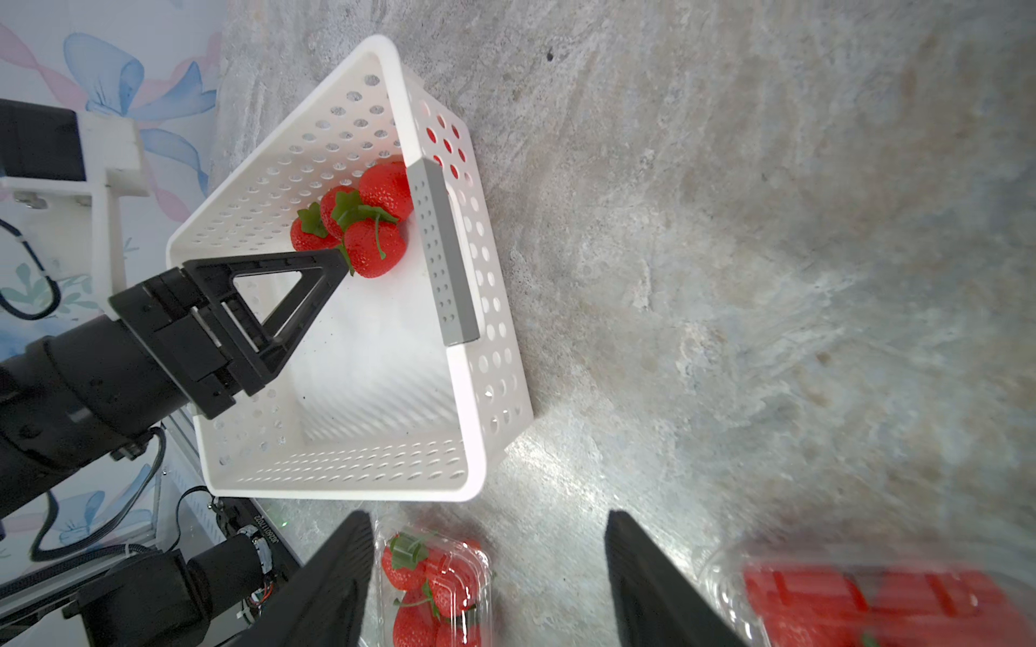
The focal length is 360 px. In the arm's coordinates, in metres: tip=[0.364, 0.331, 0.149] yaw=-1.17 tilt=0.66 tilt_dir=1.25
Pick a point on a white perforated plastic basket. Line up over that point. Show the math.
White perforated plastic basket: pixel (336, 493)
Where the gripper would land: (613, 409)
Gap right in the image ≈ -0.136 m
Gap up in the image ≈ -0.047 m
Image right, in the arm's axes = (cos(yaw), sin(yaw)) = (cos(-1.17), sin(-1.17)) = (0.390, -0.921)
Image up, in the arm's axes = (-sin(yaw), cos(yaw)) = (0.921, 0.390)
Move = gap right × image right + gap up × image up = -0.136 × (0.390, -0.921) + (-0.047) × (0.921, 0.390) = (-0.096, 0.107) m
New position = tip + move = (0.364, 0.331) + (-0.096, 0.107) = (0.268, 0.438) m
Length of the move = √((-0.096)² + 0.107²) = 0.144 m
Lined up before moving (within 0.02 m)? 0.144 ≥ 0.02, so no
